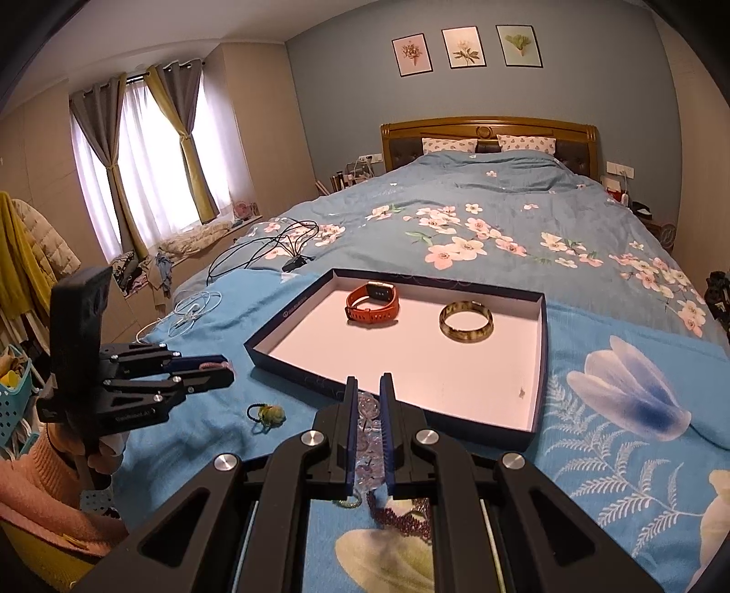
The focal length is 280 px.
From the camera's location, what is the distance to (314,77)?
2030 millimetres

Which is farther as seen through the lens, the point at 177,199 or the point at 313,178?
the point at 313,178

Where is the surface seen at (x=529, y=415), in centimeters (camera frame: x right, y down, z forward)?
(13.5, 8.2, 19.4)

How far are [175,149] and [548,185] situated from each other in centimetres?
291.4

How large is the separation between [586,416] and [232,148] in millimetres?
2880

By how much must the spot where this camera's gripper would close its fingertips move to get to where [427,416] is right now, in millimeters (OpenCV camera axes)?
(44, 37, 65)

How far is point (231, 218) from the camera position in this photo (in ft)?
7.763

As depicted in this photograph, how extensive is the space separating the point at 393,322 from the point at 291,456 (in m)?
0.271

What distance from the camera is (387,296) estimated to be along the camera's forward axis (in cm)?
36.1

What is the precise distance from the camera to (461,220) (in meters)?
0.768

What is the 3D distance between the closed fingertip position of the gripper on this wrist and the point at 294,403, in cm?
15.4

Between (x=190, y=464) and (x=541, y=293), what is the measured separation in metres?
0.416

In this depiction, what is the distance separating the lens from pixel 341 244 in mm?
712

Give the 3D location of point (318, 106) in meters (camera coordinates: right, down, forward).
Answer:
(-0.495, -2.139, 2.245)

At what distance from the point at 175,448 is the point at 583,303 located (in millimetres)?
638

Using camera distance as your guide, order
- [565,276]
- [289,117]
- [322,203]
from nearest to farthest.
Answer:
[565,276] → [322,203] → [289,117]

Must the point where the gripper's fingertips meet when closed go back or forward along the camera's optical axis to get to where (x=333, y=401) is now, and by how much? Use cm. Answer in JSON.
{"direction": "forward", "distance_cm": 12.4}

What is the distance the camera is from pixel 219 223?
2.144 m

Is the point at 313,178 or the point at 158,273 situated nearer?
the point at 158,273

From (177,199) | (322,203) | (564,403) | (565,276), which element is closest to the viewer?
(564,403)

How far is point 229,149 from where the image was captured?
2089mm

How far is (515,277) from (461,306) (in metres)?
0.242

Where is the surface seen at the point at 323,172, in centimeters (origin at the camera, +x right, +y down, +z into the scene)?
(-47.2, -155.8, 274.2)

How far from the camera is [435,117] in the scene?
1.834 metres

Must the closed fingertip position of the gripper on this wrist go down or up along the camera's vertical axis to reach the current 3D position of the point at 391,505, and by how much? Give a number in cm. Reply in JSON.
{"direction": "down", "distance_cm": 9.5}

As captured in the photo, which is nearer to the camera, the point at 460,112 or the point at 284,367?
the point at 284,367

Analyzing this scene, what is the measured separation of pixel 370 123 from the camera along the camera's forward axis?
2.137 meters
